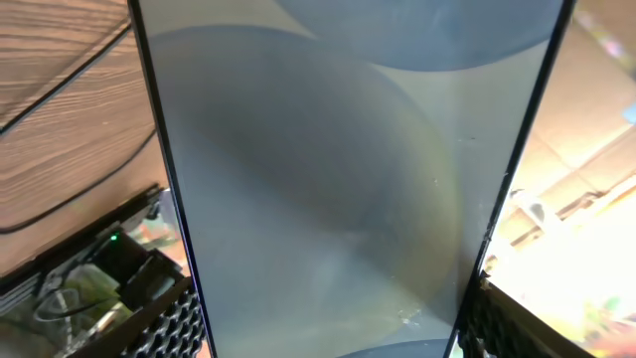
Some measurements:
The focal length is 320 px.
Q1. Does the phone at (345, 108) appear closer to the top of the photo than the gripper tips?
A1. yes

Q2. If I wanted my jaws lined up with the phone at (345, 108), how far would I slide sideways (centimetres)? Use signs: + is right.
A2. +0.6

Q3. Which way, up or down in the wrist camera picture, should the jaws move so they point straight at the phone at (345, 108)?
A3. up

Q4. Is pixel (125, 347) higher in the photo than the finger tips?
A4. no

